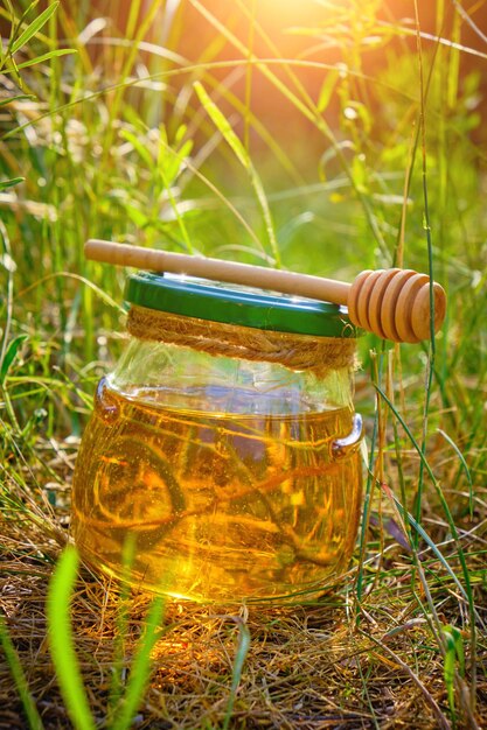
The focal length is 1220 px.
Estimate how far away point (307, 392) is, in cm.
44.4
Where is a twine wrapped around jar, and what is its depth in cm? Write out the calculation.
Pixel: (244, 341)
Opposite edges: (127, 322), (354, 359)
Size in the image = √((354 - 127)² + (359 - 322)²) = 230 px
Real size ≈ 8.2 cm
Distance from the camera = focal length × real size / size in the image = 1220 × 8.2 / 230 = 43.5 cm
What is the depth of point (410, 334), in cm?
40.6
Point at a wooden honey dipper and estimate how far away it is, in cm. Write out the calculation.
Pixel: (361, 299)
Opposite edges: (84, 246), (442, 313)
Size in the image = √((442 - 84)² + (313 - 246)²) = 364 px
Real size ≈ 12.3 cm
Distance from the camera = focal length × real size / size in the image = 1220 × 12.3 / 364 = 41.2 cm
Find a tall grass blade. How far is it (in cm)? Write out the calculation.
Pixel: (243, 159)
Opposite edges: (199, 82), (278, 264)
Size in the image = √((278 - 199)² + (264 - 82)²) = 198 px
Real size ≈ 8.5 cm
Distance from the camera = focal length × real size / size in the image = 1220 × 8.5 / 198 = 52.4 cm
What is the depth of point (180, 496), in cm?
42.9
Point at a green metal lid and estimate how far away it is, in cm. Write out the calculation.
Pixel: (237, 304)
Opposite edges: (127, 286), (356, 330)
Size in the image = √((356 - 127)² + (330 - 286)²) = 233 px
Real size ≈ 8.2 cm
Distance from the camera = focal length × real size / size in the image = 1220 × 8.2 / 233 = 42.9 cm
